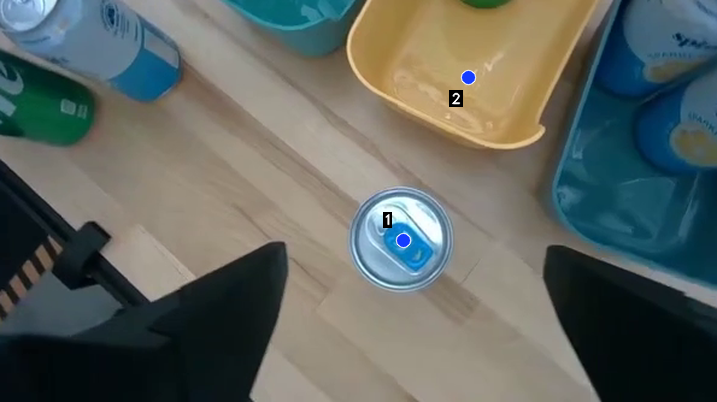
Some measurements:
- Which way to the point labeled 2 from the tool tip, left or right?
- Right
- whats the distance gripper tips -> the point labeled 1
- Approx. 8.1 centimeters
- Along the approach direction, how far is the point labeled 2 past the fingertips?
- Approx. 24.3 centimeters
